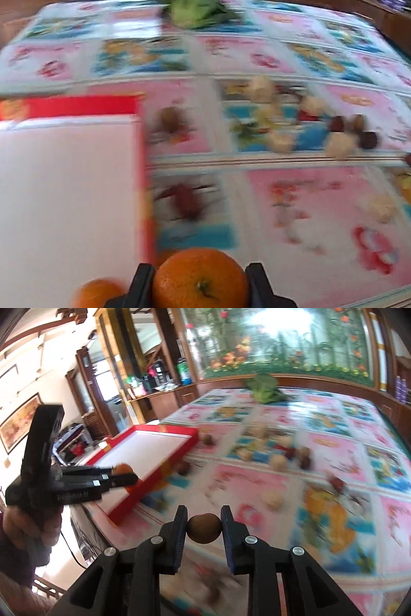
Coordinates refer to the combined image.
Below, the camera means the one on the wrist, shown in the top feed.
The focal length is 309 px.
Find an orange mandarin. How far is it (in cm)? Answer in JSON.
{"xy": [200, 300], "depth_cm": 9.4}
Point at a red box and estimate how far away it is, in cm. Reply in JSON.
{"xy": [140, 186], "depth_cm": 19.7}
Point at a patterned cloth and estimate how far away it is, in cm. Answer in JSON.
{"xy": [327, 246], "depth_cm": 20.6}
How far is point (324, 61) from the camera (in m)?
0.427
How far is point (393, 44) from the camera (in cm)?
56.5
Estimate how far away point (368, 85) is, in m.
0.390
